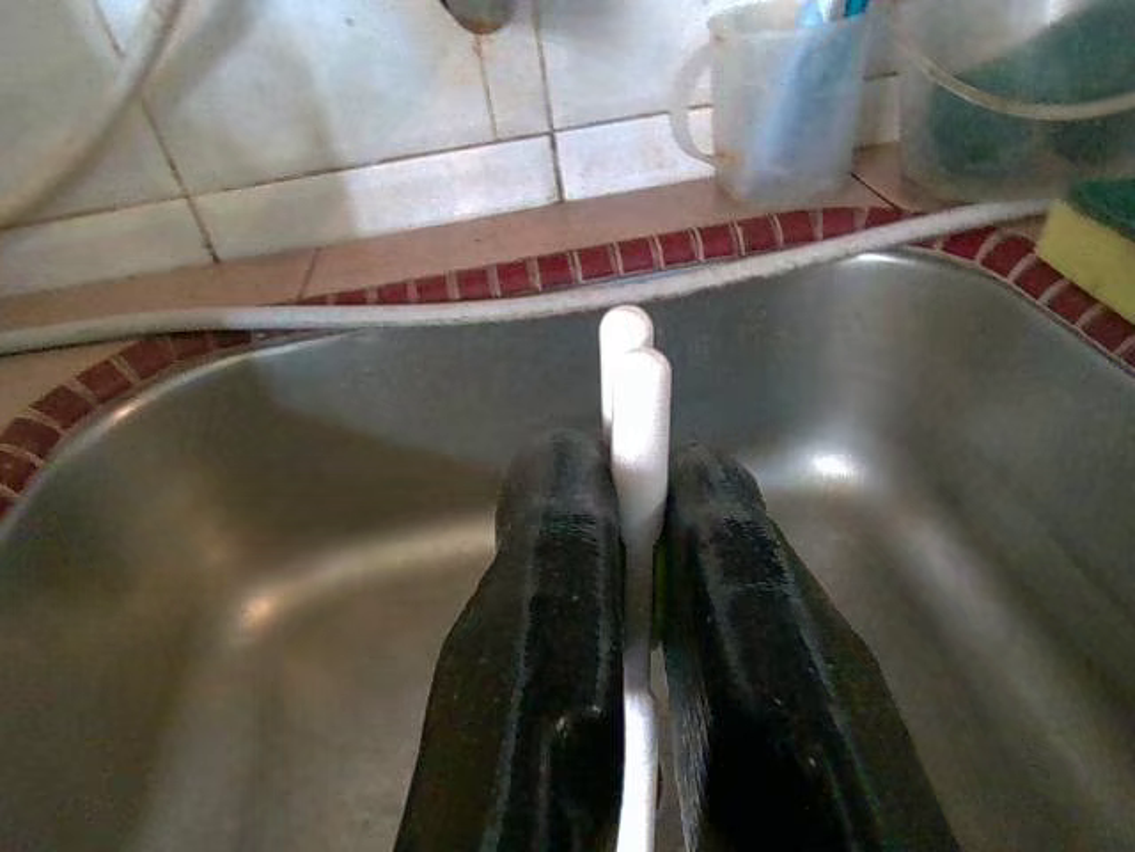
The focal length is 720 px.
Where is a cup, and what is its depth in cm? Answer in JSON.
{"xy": [786, 78], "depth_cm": 30.9}
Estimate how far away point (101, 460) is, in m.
0.29
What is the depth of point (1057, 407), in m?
0.27
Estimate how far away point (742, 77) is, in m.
0.32
